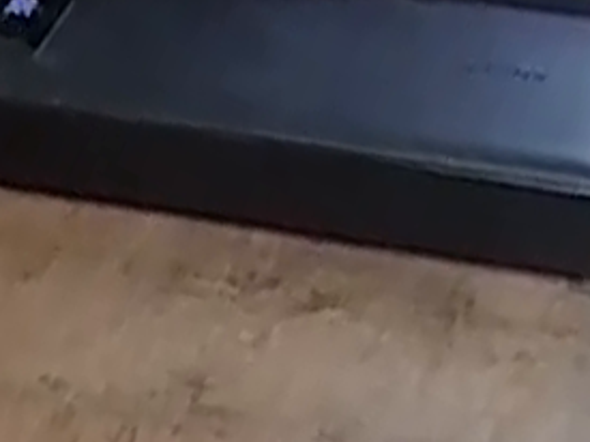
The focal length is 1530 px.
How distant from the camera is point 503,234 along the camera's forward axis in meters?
0.31

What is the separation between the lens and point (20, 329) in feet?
0.95

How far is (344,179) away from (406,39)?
49 millimetres

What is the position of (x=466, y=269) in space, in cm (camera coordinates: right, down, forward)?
(3.4, 1.0, 31.1)

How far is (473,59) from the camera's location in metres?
0.32

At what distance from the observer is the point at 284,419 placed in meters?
0.27

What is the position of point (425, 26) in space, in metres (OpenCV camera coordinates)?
(0.029, -0.043, 0.344)

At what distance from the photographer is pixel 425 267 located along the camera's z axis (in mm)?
313

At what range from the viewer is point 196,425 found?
270 mm

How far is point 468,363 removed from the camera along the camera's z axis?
0.29 metres

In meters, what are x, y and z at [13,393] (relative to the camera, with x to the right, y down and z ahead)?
(-0.051, 0.031, 0.275)

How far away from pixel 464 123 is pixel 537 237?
27 mm

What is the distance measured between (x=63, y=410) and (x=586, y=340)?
0.10 meters

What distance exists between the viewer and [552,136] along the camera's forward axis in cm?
30.5

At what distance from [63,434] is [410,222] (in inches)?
3.44

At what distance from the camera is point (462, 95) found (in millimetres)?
317
